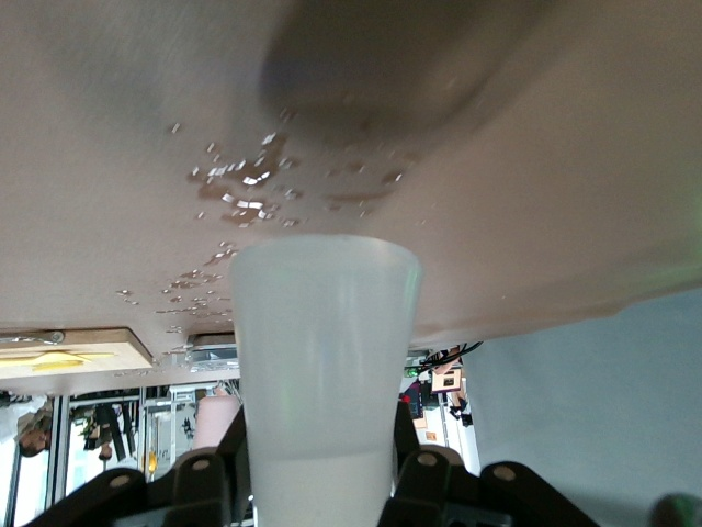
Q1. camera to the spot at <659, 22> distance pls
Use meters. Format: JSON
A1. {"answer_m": 0.123}

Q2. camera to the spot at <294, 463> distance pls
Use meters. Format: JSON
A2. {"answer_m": 0.124}

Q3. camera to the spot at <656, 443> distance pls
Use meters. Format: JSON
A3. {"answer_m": 1.313}

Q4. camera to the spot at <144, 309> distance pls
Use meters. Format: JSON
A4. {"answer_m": 0.399}

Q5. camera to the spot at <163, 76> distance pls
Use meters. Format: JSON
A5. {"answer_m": 0.123}

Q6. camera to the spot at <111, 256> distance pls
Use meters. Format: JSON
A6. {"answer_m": 0.257}

